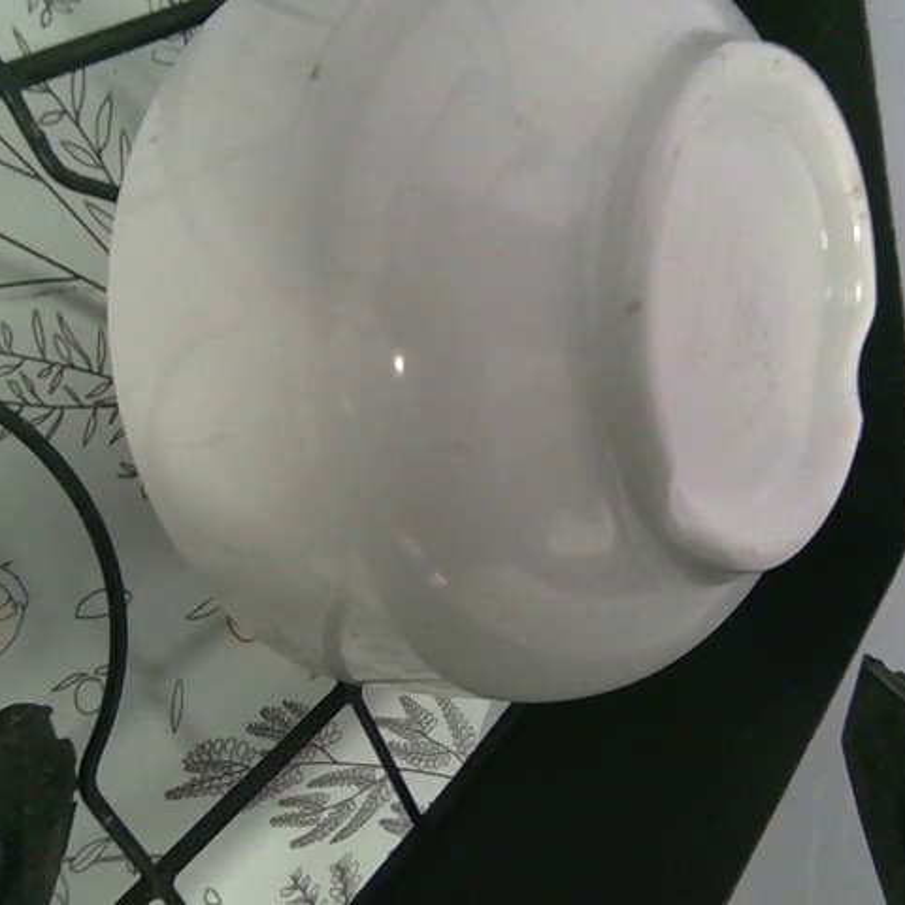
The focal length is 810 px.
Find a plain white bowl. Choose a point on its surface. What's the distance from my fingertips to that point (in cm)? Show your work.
Where the fingertips would meet: at (455, 747), depth ≈ 9.5 cm
Plain white bowl: at (493, 268), depth ≈ 7.3 cm
Ahead = object depth - fingertip depth = 7.3 - 9.5 = -2.2 cm
Right of the fingertips ≈ 0.3 cm
Down from the fingertips ≈ -5.1 cm
Straight-line distance = √(ahead² + right² + down²) = √((-2.2)² + 0.3² + (-5.1)²) = 5.6 cm
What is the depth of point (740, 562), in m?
0.09
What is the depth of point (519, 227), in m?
0.07
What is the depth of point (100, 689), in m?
0.12
